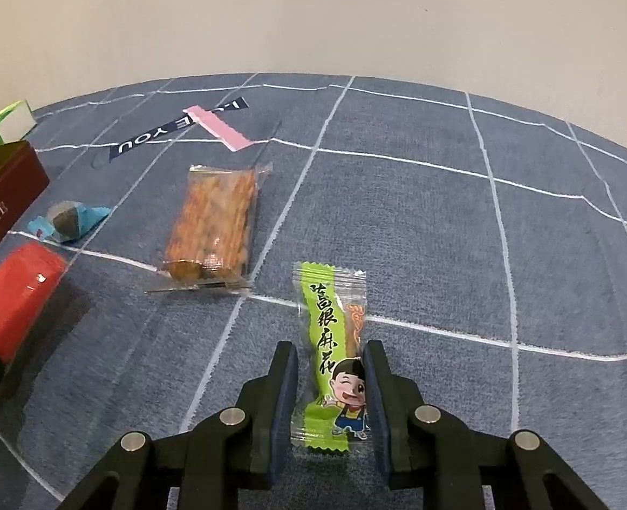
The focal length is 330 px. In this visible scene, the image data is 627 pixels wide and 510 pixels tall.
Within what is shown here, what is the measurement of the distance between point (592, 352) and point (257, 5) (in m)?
0.435

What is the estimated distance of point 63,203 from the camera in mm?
171

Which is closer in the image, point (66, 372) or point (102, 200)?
point (66, 372)

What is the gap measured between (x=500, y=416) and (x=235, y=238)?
5.46 inches

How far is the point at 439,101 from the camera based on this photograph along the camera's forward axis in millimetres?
284

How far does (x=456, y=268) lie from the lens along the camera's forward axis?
0.153 m

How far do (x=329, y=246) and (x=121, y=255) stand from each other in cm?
12.0

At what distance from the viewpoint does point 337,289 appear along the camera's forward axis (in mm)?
134

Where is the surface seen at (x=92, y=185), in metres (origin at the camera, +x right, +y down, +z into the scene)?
(-0.184, -0.059, 0.227)

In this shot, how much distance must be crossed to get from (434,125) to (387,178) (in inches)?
3.78

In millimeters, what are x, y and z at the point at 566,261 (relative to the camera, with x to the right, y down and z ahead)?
(145, 2, 150)

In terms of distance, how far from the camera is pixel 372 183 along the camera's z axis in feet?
0.652

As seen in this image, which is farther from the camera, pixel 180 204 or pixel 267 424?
pixel 180 204

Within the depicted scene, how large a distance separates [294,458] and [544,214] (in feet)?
0.654

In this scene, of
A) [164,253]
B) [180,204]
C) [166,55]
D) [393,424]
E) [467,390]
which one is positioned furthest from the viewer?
[166,55]

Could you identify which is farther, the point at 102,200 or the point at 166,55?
the point at 166,55

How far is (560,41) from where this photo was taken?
22.0 cm

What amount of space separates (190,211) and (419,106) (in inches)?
8.95

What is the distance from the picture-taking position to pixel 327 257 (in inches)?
6.34

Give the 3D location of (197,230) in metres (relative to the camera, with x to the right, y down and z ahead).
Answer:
(-0.057, -0.012, 0.155)

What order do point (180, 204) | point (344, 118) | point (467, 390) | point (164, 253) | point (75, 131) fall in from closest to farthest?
point (467, 390)
point (164, 253)
point (180, 204)
point (344, 118)
point (75, 131)

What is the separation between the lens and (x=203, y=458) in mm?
61

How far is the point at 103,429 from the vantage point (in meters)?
0.105
